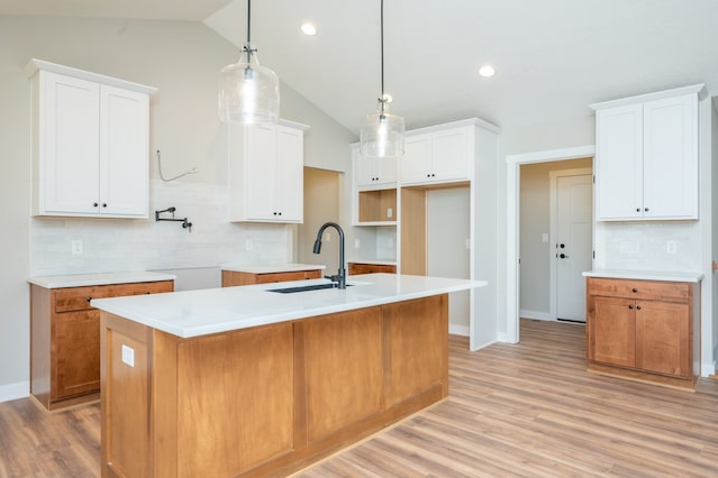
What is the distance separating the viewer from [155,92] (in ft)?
12.6

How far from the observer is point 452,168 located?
4.97m

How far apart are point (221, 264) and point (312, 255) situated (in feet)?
7.05

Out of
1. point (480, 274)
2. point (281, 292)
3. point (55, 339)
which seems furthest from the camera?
point (480, 274)

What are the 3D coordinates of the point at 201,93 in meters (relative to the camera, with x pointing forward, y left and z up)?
(4.47, 1.52, 1.40)

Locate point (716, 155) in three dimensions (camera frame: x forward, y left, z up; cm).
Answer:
(410, -315, 74)

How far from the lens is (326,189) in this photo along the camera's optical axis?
694cm

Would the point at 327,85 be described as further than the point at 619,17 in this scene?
Yes

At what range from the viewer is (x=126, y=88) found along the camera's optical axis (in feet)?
11.8

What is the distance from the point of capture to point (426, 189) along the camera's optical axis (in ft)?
18.7

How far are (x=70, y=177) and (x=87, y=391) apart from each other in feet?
5.00

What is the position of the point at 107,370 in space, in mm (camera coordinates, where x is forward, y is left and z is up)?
(2141, 1161, -609)

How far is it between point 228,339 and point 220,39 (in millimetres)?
3707

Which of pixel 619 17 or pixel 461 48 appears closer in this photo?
pixel 619 17

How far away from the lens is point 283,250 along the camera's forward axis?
524 cm

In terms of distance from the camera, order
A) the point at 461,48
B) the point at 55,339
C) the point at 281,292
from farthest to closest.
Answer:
the point at 461,48, the point at 55,339, the point at 281,292

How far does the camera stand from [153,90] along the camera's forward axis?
3744mm

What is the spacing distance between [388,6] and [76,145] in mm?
2640

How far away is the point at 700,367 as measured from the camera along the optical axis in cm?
391

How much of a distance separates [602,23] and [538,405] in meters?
2.83

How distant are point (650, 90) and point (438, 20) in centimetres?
192

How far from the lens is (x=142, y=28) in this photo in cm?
405

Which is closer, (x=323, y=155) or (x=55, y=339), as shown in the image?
(x=55, y=339)
